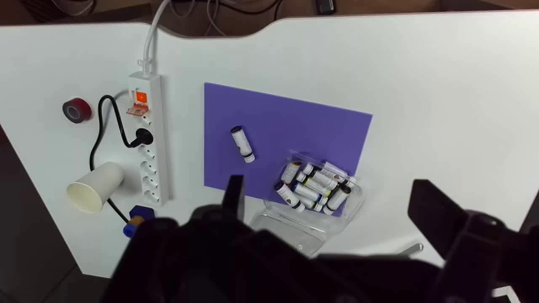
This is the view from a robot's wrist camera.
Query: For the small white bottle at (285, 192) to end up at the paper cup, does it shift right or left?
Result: left
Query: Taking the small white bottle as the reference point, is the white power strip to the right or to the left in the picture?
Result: left
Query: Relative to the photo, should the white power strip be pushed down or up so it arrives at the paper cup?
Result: down
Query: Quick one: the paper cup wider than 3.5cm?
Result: yes
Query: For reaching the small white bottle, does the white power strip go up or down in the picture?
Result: down
